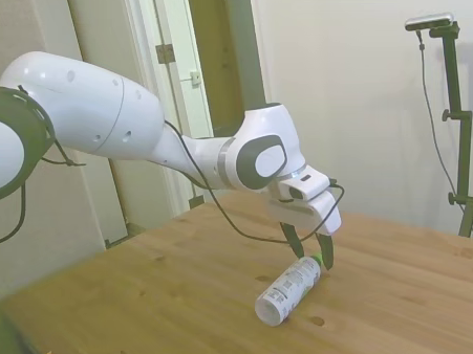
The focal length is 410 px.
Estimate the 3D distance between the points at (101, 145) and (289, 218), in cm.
41.9
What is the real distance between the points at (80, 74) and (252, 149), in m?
0.281
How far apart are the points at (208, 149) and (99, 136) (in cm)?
24.8
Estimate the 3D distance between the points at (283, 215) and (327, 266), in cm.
13.4
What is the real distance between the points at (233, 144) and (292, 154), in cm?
12.0
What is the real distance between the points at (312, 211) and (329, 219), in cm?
3.9
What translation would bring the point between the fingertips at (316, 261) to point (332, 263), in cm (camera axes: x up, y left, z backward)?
0.6, -3.2, 3.5
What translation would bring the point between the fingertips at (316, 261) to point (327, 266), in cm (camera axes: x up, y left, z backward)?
0.3, -2.1, 4.5
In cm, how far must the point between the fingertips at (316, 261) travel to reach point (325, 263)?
5.0
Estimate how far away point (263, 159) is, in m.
0.687
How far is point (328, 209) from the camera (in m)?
0.747
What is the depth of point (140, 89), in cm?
53.6
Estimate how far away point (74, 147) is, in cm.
50.6
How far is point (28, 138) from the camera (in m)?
0.397
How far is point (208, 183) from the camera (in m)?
0.743
